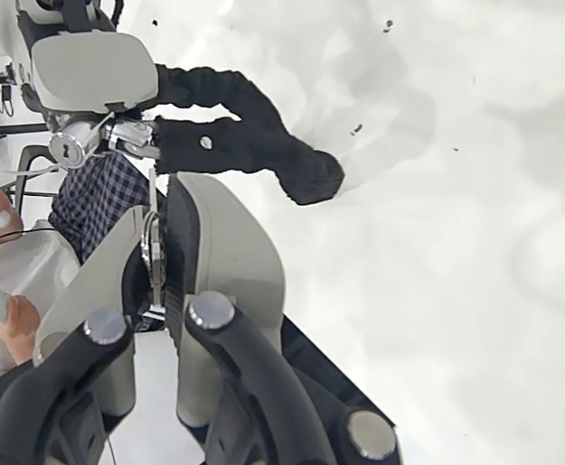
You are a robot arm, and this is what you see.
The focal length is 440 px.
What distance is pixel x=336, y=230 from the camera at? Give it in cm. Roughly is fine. Estimated at 42 centimetres.
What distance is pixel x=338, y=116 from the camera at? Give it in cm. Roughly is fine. Estimated at 39 centimetres.
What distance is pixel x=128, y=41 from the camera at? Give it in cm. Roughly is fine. Estimated at 19 centimetres.
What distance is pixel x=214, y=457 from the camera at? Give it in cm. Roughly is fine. Estimated at 9 centimetres.
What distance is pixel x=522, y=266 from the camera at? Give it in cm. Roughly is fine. Estimated at 33 centimetres.
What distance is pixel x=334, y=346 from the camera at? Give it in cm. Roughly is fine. Estimated at 45 centimetres.
